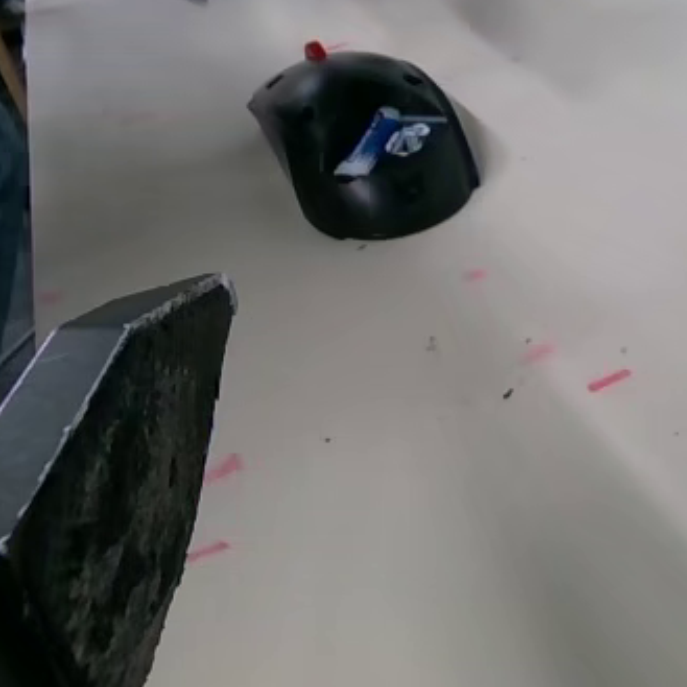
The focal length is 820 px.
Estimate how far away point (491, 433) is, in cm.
19.2
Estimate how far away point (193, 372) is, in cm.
8.8
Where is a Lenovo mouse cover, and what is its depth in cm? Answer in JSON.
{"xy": [368, 143], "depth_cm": 25.8}
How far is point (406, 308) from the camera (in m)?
0.23
